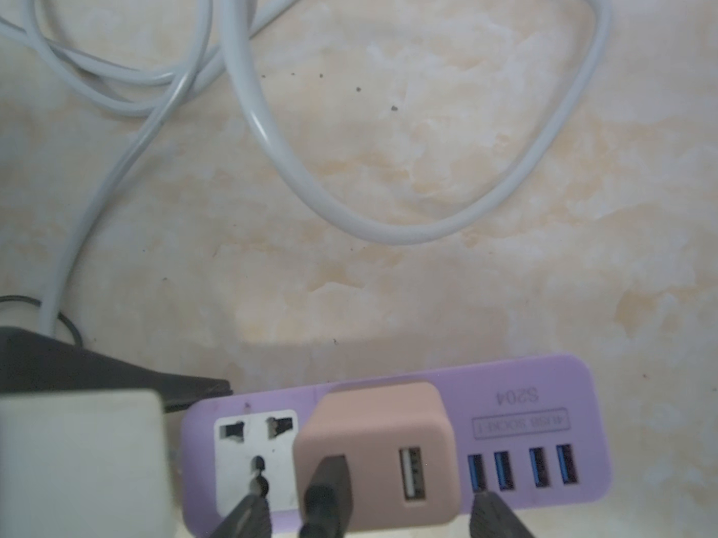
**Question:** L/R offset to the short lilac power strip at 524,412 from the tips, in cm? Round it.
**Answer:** Maybe 5 cm right.

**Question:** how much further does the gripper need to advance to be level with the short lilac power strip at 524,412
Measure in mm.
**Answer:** Approximately 24 mm.

